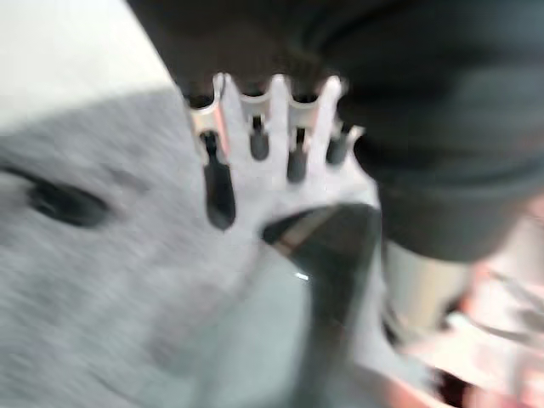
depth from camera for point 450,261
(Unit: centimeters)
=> Around 9.5 cm.
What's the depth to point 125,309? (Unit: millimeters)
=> Somewhere near 577 mm.
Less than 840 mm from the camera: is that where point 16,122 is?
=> yes
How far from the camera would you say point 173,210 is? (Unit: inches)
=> 24.8 in from the camera.
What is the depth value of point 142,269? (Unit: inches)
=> Its depth is about 23.4 in.
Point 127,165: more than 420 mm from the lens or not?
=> yes
